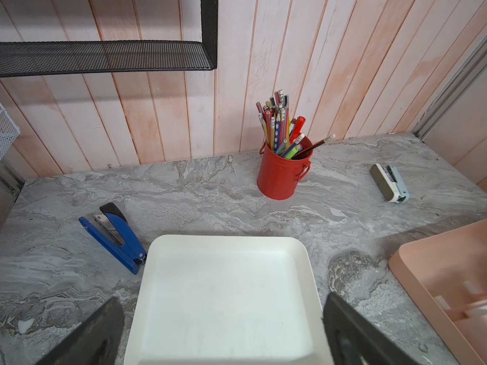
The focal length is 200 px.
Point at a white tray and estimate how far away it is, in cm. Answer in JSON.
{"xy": [229, 299], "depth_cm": 32.7}
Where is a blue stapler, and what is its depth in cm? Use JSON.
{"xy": [125, 248], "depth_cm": 35.0}
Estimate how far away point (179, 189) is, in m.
0.47
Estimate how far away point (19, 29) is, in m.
0.32
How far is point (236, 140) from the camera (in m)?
0.56
